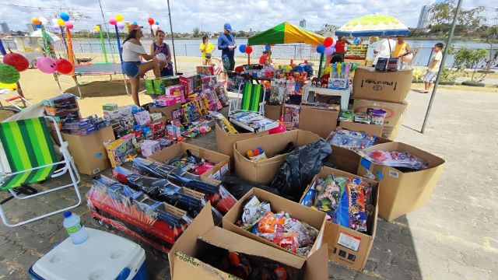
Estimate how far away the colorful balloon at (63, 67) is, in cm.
374.6
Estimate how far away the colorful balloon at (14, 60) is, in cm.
307.0
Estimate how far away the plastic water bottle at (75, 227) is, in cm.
158.8
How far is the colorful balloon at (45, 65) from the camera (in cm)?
368.4
